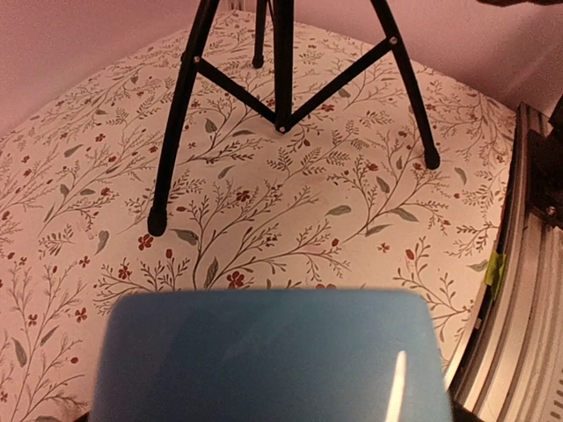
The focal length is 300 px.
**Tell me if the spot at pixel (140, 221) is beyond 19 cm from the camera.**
yes

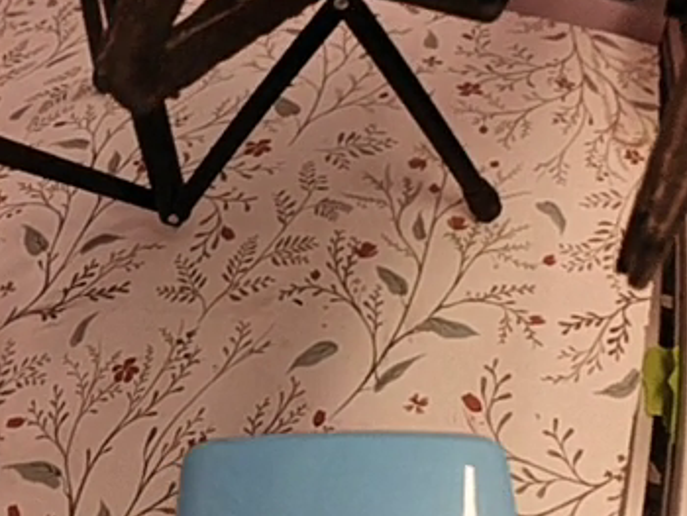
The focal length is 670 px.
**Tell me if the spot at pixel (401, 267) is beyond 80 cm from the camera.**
no

